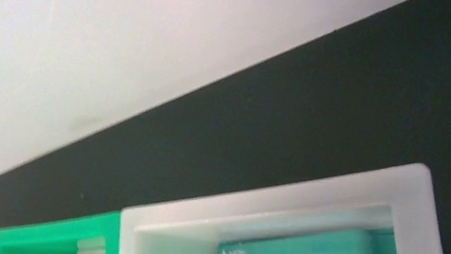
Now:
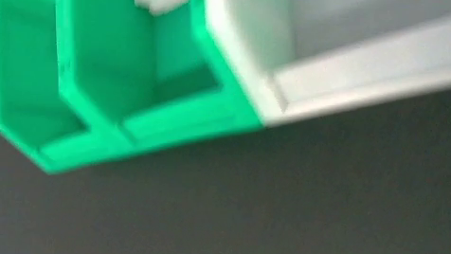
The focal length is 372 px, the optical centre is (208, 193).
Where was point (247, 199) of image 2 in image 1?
out of view
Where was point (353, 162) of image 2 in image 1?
out of view
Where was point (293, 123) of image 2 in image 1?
out of view
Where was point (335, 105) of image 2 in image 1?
out of view
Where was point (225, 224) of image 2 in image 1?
out of view
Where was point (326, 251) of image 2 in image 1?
out of view
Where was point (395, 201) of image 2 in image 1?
out of view
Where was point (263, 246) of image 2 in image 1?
out of view
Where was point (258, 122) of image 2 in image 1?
out of view
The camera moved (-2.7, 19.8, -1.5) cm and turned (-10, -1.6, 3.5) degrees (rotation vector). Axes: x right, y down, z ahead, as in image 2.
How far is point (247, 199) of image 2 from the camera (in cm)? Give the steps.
In image 1: out of view, so can't triangulate
Depth by eye ~ 25.6 cm
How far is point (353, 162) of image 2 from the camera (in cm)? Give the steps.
In image 1: out of view, so can't triangulate
Depth by eye ~ 21.2 cm
